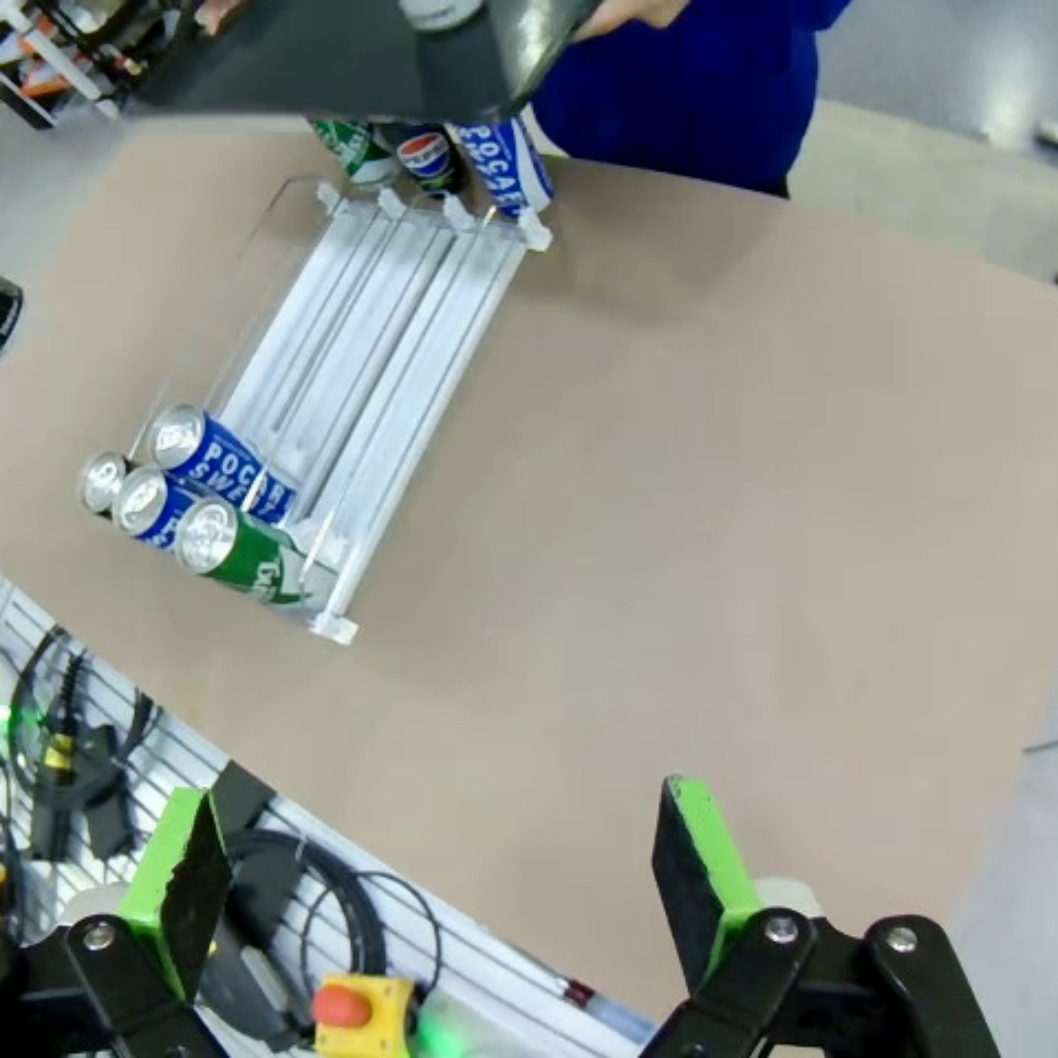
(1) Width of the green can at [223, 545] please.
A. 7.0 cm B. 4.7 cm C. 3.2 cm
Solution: B
